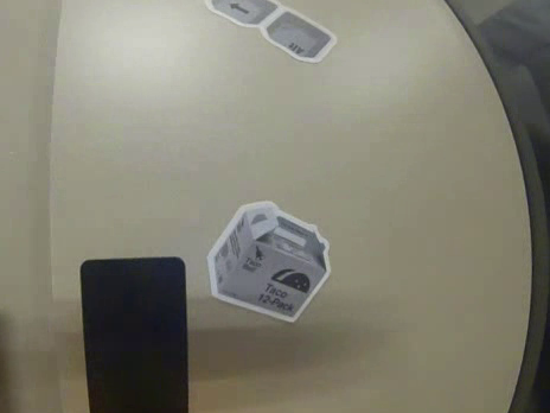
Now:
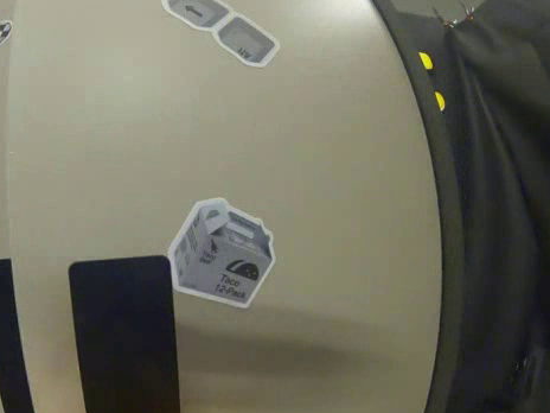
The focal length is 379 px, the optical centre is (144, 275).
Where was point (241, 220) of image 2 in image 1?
[291, 226]
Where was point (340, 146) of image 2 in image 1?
[392, 159]
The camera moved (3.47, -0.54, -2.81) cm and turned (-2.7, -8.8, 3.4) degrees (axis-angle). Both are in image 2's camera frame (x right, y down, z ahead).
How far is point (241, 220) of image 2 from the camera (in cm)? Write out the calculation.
Match in image 1: (291, 226)
Lens distortion: too large to triangulate
Estimated depth ~ 14.1 cm
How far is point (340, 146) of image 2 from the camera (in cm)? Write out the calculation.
Match in image 1: (392, 159)
Lens distortion: too large to triangulate
Estimated depth ~ 13.4 cm
